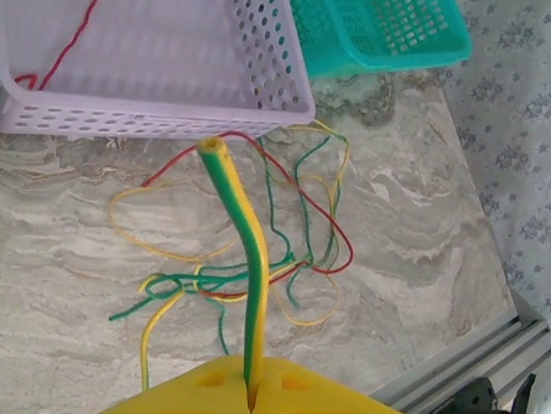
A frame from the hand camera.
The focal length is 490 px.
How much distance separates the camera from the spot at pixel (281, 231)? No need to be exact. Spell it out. Four hundred seventy-nine millimetres
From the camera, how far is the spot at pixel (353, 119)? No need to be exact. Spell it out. Six hundred one millimetres
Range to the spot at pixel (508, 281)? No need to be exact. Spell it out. Eight hundred seven millimetres
